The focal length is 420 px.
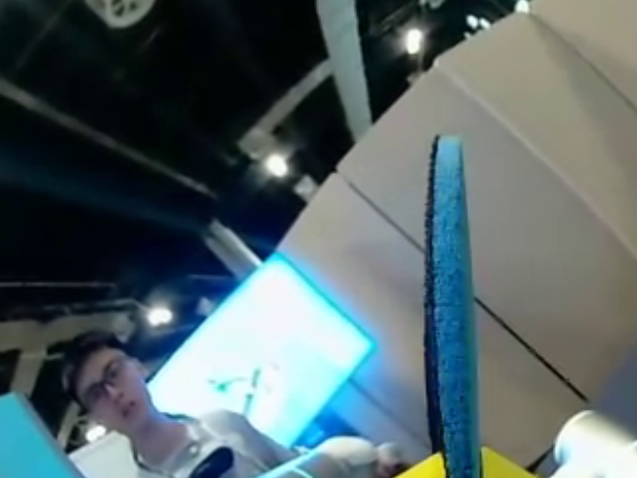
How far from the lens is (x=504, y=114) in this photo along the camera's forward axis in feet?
5.577

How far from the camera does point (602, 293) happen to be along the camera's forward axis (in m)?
1.582

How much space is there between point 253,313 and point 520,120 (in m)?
1.479

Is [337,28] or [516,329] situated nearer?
[516,329]

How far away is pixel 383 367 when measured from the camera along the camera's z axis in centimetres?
197.2

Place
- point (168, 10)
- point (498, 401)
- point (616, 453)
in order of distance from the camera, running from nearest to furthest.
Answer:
point (616, 453)
point (498, 401)
point (168, 10)

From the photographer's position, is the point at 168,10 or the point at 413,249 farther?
the point at 168,10

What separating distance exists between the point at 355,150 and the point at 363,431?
139.2 centimetres

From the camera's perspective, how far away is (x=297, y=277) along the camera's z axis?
1963 mm

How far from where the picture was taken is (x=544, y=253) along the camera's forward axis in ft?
5.501

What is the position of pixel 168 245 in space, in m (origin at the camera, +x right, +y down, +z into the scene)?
(-2.277, 0.036, 6.010)

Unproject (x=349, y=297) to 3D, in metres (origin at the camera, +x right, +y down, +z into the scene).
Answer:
(0.150, 0.286, 2.049)

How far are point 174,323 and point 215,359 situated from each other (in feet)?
16.037

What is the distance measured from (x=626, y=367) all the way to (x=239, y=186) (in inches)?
223.97

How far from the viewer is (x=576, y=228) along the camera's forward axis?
1611mm

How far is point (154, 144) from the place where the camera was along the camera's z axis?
4.935m

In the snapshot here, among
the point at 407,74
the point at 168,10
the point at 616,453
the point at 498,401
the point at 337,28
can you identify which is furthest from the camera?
the point at 407,74

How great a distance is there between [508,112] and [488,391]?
53.07 inches

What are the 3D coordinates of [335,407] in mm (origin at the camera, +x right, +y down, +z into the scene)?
(52, 829, 1992)

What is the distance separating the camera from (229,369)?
5.772 ft

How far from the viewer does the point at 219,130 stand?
5539mm

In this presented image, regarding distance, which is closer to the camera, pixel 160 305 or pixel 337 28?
pixel 337 28

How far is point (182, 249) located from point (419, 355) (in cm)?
510.2
